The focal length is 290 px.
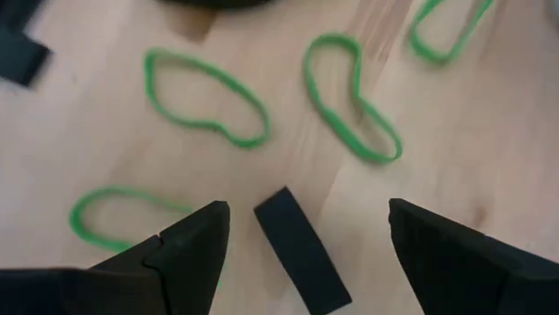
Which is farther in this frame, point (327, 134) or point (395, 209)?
point (327, 134)

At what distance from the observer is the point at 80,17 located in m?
0.16

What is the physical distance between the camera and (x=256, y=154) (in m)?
0.15

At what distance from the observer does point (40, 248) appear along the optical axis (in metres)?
0.14

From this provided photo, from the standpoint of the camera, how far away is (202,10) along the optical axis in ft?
0.52

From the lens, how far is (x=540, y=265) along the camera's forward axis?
2.23 inches

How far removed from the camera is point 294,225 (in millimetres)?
142

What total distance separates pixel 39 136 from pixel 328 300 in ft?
0.55

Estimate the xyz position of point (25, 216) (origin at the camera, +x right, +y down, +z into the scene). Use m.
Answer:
(-0.127, 0.030, 0.145)

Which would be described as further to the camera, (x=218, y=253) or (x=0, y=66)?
(x=0, y=66)

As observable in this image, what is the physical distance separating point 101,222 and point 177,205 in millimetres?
39

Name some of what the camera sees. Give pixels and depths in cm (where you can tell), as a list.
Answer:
- green bands [352, 95]
- short black strip [297, 253]: 14.0 cm

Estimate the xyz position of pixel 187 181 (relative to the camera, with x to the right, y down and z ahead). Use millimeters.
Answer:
(-46, 12, 146)

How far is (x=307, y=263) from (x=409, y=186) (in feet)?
0.21

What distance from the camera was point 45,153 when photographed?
150 millimetres

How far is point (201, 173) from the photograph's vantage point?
5.78 inches

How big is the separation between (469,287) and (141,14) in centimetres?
18.5
